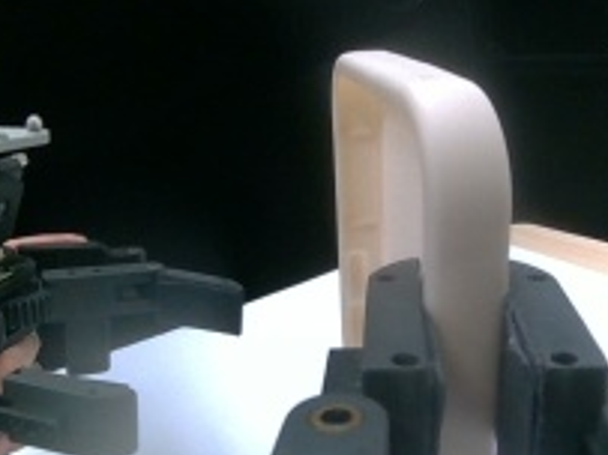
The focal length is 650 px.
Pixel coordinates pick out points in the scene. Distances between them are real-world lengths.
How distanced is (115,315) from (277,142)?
3.912 ft

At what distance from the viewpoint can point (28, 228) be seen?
1.272 metres

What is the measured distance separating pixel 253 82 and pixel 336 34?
0.232 meters

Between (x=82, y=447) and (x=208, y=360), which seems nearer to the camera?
(x=82, y=447)

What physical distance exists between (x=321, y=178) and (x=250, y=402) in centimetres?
113.2

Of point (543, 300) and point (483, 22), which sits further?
point (483, 22)

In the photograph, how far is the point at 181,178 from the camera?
137.9 centimetres

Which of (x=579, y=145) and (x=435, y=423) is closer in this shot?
(x=435, y=423)

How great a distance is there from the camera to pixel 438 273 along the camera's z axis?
0.085 meters

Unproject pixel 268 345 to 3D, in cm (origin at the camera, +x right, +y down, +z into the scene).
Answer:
(-2.5, 8.9, 49.4)

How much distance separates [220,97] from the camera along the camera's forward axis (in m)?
1.389

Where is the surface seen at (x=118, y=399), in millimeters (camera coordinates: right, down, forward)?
(-55, 52, 203)

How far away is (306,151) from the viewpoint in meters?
1.500

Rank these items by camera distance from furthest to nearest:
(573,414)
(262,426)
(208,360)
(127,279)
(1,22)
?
(1,22)
(208,360)
(262,426)
(127,279)
(573,414)

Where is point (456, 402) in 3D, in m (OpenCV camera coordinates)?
(0.021, 0.024, 0.087)

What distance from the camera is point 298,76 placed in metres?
1.462

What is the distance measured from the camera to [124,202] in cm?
133.5

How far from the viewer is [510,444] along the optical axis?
0.081m

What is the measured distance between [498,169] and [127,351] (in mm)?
499

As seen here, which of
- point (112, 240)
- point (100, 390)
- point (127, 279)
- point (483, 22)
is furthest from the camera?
point (483, 22)

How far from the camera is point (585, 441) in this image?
7.1 centimetres

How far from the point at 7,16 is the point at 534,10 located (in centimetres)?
99.6

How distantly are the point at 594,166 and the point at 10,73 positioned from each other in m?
1.126
